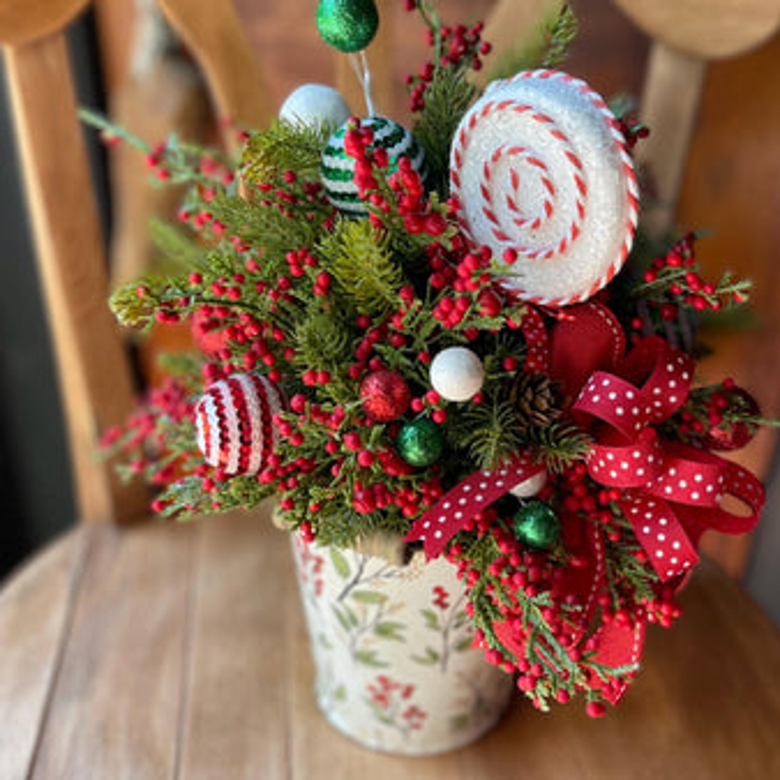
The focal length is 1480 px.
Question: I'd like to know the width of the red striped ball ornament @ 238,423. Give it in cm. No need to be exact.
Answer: My estimate is 5 cm.

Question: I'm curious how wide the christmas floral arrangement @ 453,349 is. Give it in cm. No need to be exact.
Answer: About 31 cm across.

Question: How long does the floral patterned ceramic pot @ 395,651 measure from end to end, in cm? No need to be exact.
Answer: I'd say 15 cm.

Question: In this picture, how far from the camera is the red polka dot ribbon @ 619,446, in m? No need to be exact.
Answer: About 0.73 m from the camera.

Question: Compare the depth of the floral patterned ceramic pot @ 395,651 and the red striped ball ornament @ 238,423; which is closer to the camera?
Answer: The red striped ball ornament is in front.

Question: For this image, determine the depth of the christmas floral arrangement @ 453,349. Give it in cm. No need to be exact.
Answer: Around 71 cm.

